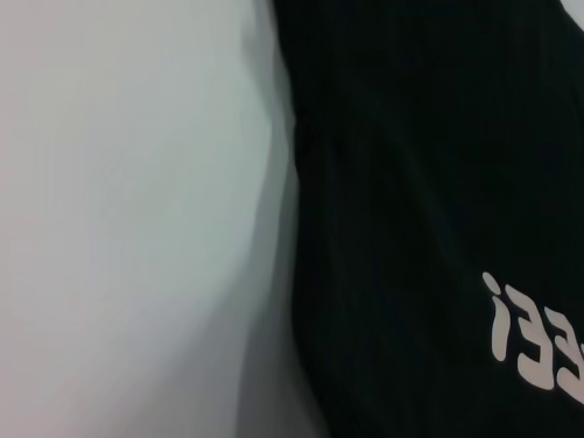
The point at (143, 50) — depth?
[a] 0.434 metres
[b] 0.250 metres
b
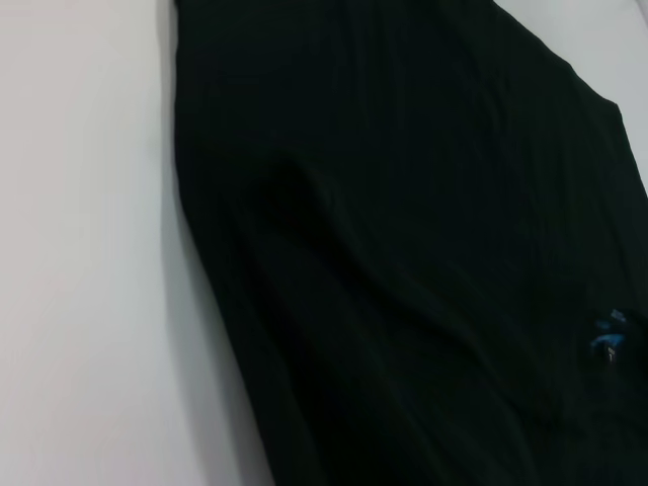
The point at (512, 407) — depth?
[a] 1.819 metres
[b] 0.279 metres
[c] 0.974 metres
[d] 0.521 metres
b
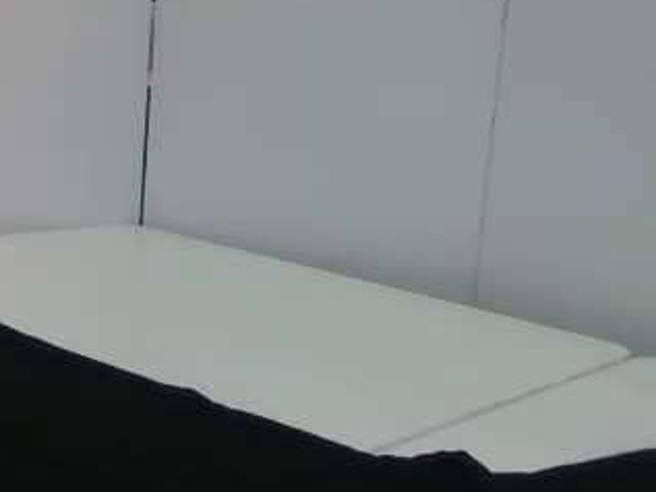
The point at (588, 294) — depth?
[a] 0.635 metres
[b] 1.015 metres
b
